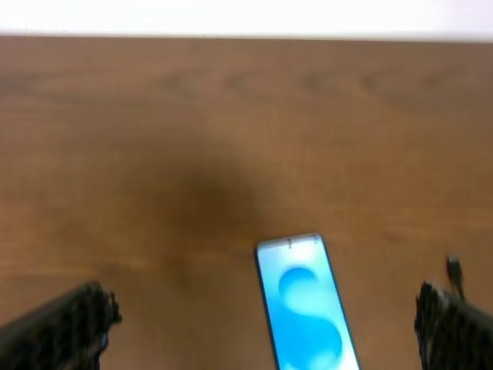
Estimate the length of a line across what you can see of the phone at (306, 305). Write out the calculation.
Physical span ≈ 7.3 cm
Endpoints: (268, 314), (339, 299)
Apparent span = √((339 − 268)² + (314 − 299)²) = 73 px
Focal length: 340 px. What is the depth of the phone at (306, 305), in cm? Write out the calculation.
Depth = focal length × physical span / apparent span = 340 × 7.3 / 73 = 34.0 cm
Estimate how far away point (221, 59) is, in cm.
48.1
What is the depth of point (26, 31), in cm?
45.5
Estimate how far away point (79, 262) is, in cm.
32.3
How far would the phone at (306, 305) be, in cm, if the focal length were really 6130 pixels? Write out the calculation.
Depth = focal length × physical span / apparent span = 6130 × 7.3 / 73 = 613.0 cm
